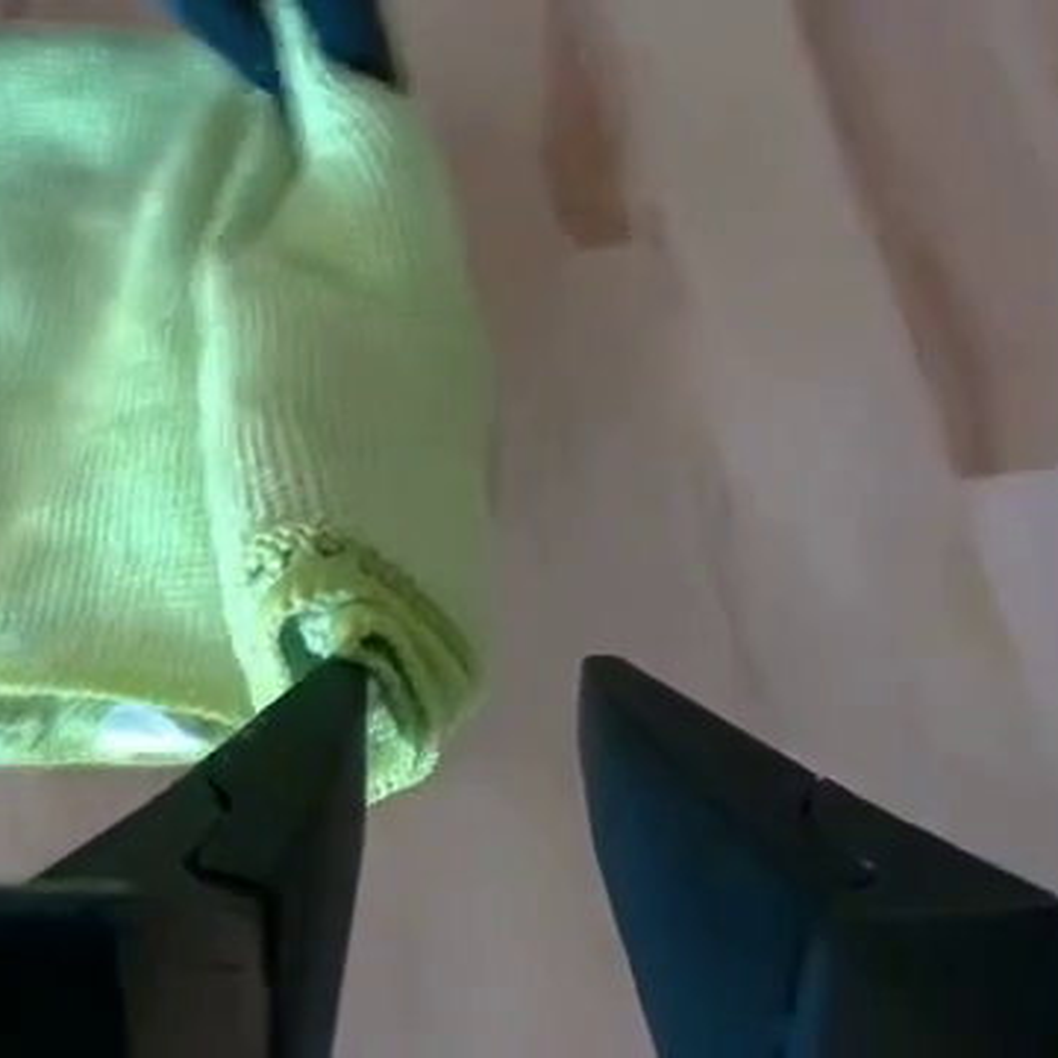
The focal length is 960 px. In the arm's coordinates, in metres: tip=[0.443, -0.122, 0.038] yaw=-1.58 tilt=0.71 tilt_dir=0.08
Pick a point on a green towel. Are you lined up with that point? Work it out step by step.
Green towel: pixel (145, 498)
Where the gripper would land if lowered straight down: (490, 761)
Error right in the picture ≈ -0.056 m
Error up in the picture ≈ 0.042 m
Picture right, in the arm's axes = (cos(yaw), sin(yaw)) = (cos(-1.58), sin(-1.58)) = (-0.009, -1.000)
Picture up, in the arm's axes = (-sin(yaw), cos(yaw)) = (1.000, -0.009)
Move = error right × picture right + error up × picture up = -0.056 × (-0.009, -1.000) + 0.042 × (1.000, -0.009) = (0.043, 0.056) m
Goal = tip + move = (0.443, -0.122) + (0.043, 0.056) = (0.486, -0.066) m
Length of the move = √(0.043² + 0.056²) = 0.071 m
Lined up (within 0.02 m)? 0.071 ≥ 0.02, so no
